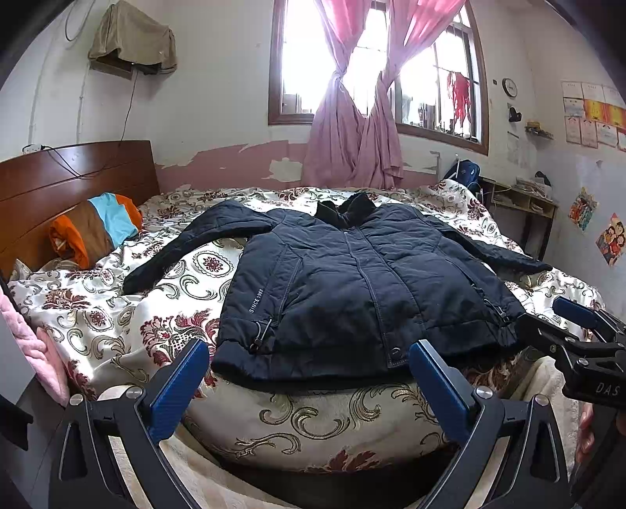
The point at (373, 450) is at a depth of 24.9 cm.
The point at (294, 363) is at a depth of 29.1 cm.
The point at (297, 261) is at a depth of 48.9 cm.
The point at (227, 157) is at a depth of 149.2 cm.
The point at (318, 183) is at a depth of 154.2 cm.
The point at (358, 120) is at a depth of 137.8 cm.
